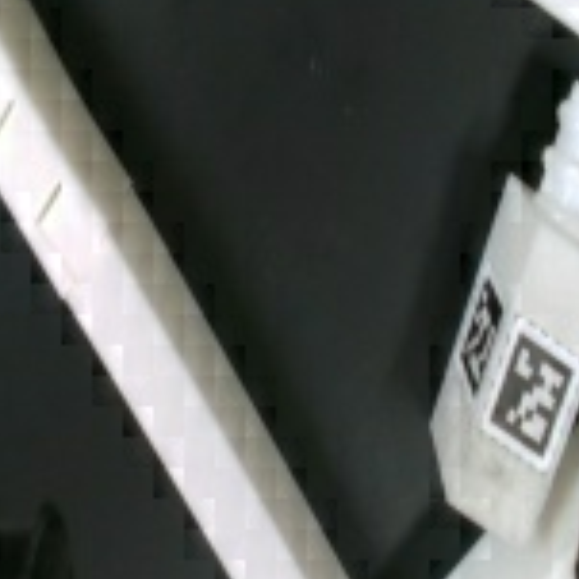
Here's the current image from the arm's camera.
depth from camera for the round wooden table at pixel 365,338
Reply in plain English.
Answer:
I'd need a view that shows the round wooden table, and this one doesn't.
